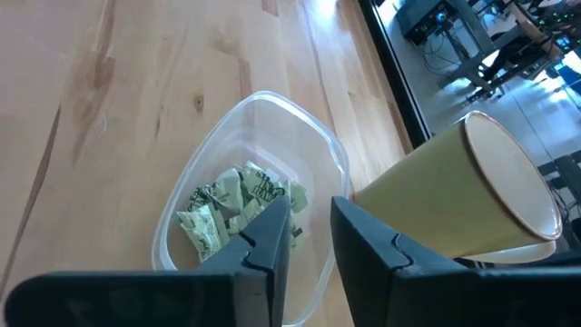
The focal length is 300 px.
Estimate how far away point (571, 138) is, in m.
3.20
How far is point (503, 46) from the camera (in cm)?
257.8
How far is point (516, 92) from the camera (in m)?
3.66
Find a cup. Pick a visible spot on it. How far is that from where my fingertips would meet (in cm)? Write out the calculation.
Where the fingertips would meet: at (317, 212), depth ≈ 10.9 cm
Cup: at (463, 196), depth ≈ 17.9 cm
Ahead = object depth − fingertip depth = 17.9 − 10.9 = 7.0 cm
Right of the fingertips ≈ 9.6 cm
Down from the fingertips ≈ 0.3 cm
Distance = √(ahead² + right² + down²) = √(7.0² + 9.6² + 0.3²) = 11.9 cm
